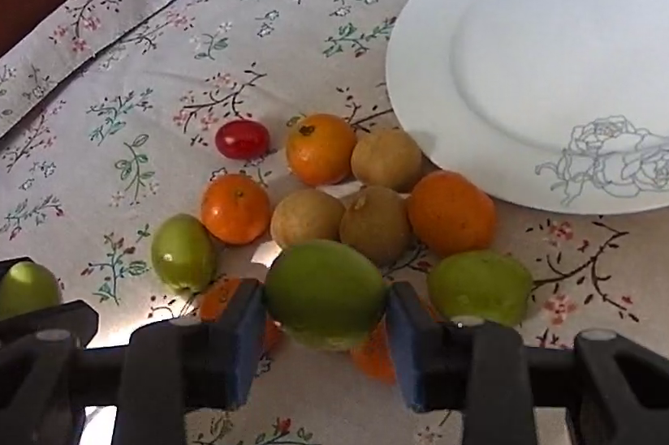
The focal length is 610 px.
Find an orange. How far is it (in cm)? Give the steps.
Position in the image: (450, 213)
Edges: (408, 219), (493, 203)
Apparent size = √((493 − 408)² + (219 − 203)²) = 86 px
True size ≈ 3.2 cm
Depth = focal length × true size / apparent size = 610 × 3.2 / 86 = 22.7 cm
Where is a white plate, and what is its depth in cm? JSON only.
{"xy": [589, 62], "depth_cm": 25.8}
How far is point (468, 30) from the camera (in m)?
0.298
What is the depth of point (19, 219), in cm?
32.5
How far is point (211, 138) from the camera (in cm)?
31.6
